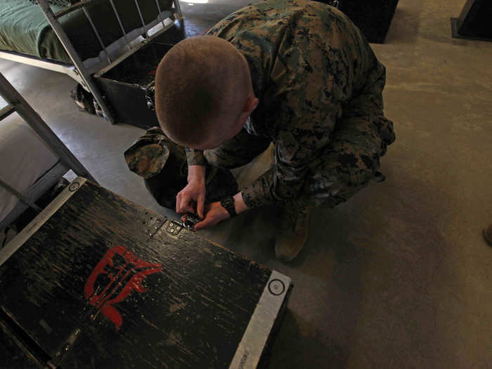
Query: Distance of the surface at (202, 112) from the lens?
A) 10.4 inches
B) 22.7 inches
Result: B
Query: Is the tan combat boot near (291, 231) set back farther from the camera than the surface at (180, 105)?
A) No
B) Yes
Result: B
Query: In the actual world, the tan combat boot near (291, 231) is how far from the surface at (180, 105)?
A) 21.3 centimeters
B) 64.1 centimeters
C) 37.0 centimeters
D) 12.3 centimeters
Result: B
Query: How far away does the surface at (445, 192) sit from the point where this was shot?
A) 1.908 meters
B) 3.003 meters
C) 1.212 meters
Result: C
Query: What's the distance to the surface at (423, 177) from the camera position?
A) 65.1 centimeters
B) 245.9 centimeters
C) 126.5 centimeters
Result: C
